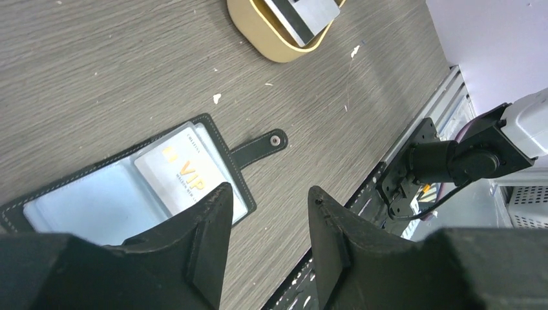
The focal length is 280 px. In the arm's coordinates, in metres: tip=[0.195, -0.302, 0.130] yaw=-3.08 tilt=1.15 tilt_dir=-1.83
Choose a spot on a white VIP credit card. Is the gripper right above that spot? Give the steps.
White VIP credit card: pixel (178, 168)
Spot straight below the gripper: (193, 196)
Offset right in the picture: about -0.018 m
Offset up in the picture: about 0.021 m
Picture right, in the arm's axes = (cos(yaw), sin(yaw)) = (cos(-3.08), sin(-3.08)) = (-0.998, -0.062)
Picture up, in the arm's axes = (-sin(yaw), cos(yaw)) = (0.062, -0.998)
Move = offset right * picture right + offset up * picture up = -0.018 * (-0.998, -0.062) + 0.021 * (0.062, -0.998) = (0.019, -0.020) m
Target = tip + move = (0.195, -0.302) + (0.019, -0.020) = (0.214, -0.322) m
Length of the move = sqrt(0.019^2 + (-0.020)^2) = 0.028 m
Lined up (within 0.02 m)? 0.028 >= 0.02, so no
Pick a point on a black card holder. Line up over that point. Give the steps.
Black card holder: pixel (267, 144)
Spot straight below the gripper: (193, 196)
Offset right in the picture: about 0.062 m
Offset up in the picture: about 0.049 m
Picture right, in the arm's axes = (cos(yaw), sin(yaw)) = (cos(-3.08), sin(-3.08)) = (-0.998, -0.062)
Picture up, in the arm's axes = (-sin(yaw), cos(yaw)) = (0.062, -0.998)
Move = offset right * picture right + offset up * picture up = 0.062 * (-0.998, -0.062) + 0.049 * (0.062, -0.998) = (-0.059, -0.053) m
Target = tip + move = (0.195, -0.302) + (-0.059, -0.053) = (0.136, -0.355) m
Length of the move = sqrt((-0.059)^2 + (-0.053)^2) = 0.079 m
Lined up before the move (within 0.02 m)? 0.079 >= 0.02, so no
